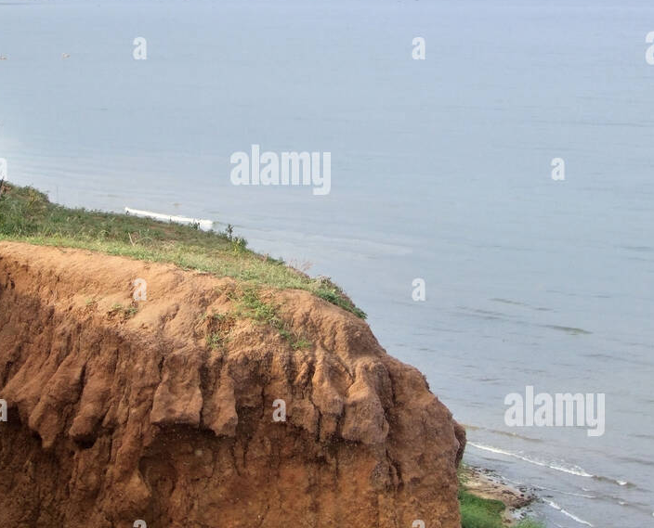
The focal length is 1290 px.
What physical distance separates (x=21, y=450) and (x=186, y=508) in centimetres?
203

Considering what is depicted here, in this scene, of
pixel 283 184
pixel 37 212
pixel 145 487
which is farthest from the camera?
pixel 283 184

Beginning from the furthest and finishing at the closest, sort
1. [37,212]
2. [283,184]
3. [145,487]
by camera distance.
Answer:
[283,184], [37,212], [145,487]

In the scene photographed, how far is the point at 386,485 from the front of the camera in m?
13.9

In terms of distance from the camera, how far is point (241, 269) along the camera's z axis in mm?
15698

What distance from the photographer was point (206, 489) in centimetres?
1401

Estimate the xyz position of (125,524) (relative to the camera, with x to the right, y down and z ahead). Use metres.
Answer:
(-2.19, 2.83, 14.04)

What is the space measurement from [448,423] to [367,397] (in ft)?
3.88

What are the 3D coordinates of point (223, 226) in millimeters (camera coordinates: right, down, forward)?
(-3320, -1190, 41142)

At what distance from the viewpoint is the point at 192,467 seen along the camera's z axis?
14.0 m

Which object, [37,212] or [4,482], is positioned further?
[37,212]

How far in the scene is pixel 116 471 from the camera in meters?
14.0

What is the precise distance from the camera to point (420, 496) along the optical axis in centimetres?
1402

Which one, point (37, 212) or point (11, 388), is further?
point (37, 212)

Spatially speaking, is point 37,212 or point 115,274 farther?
point 37,212

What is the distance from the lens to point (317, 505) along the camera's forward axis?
14039 mm

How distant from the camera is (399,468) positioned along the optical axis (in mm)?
14080

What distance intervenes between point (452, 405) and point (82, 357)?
16641mm

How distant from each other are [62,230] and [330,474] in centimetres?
639

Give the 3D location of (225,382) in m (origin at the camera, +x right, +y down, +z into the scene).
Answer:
(-1.08, 1.26, 13.68)

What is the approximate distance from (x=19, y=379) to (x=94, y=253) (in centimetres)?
186

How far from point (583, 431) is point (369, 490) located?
16.0m

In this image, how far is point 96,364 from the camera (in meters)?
14.0
